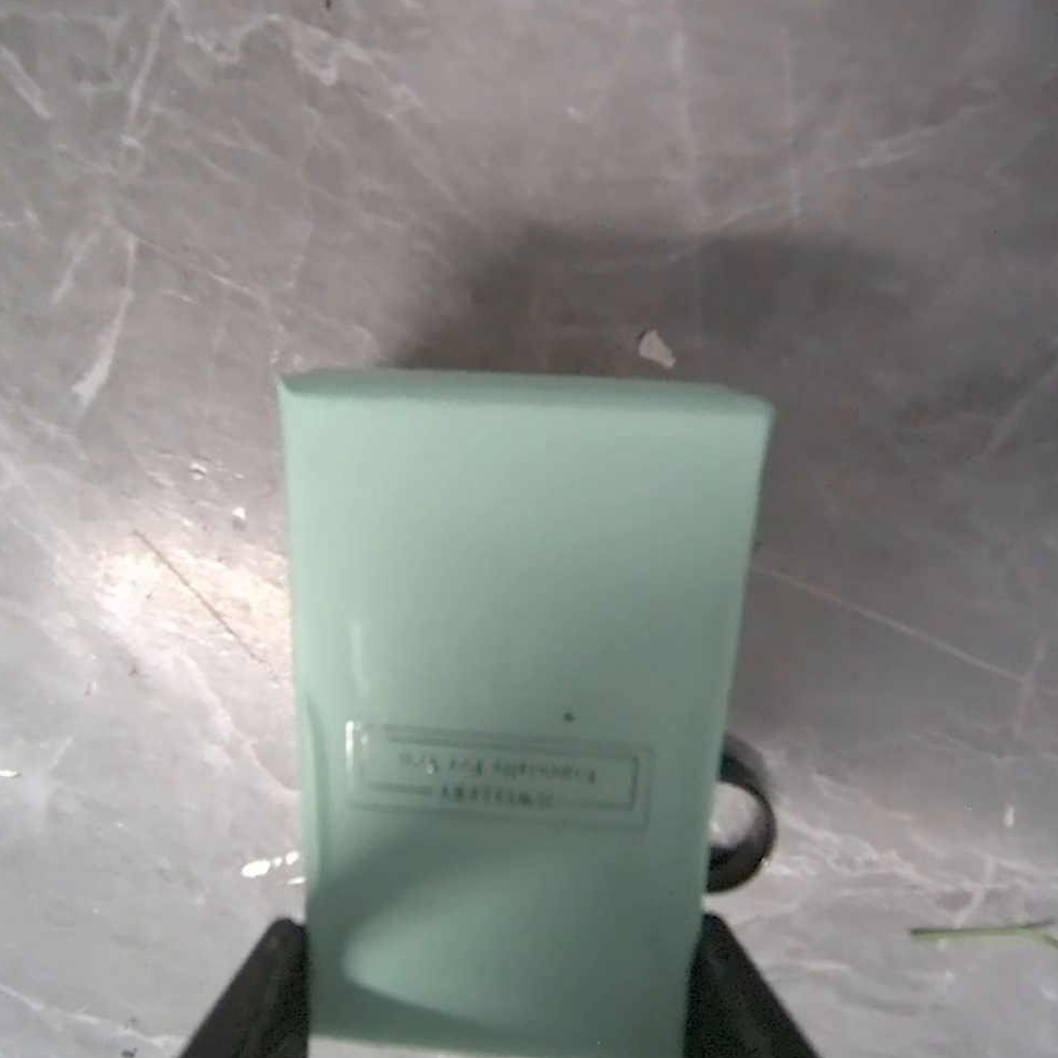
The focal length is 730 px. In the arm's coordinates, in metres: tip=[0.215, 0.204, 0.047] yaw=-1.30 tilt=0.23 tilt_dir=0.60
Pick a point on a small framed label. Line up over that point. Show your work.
Small framed label: at (499, 783)
Spot straight below the gripper: (476, 963)
Gap right in the image ≈ 0.002 m
Gap up in the image ≈ 0.027 m
Image right, in the arm's axes = (cos(yaw), sin(yaw)) = (cos(-1.30), sin(-1.30)) = (0.267, -0.964)
Image up, in the arm's axes = (-sin(yaw), cos(yaw)) = (0.964, 0.267)
Move = gap right × image right + gap up × image up = 0.002 × (0.267, -0.964) + 0.027 × (0.964, 0.267) = (0.027, 0.005) m
Target = tip + move = (0.215, 0.204) + (0.027, 0.005) = (0.242, 0.209) m
Length of the move = √(0.027² + 0.005²) = 0.027 m
Already lined up (within 0.02 m)? 0.027 ≥ 0.02, so no
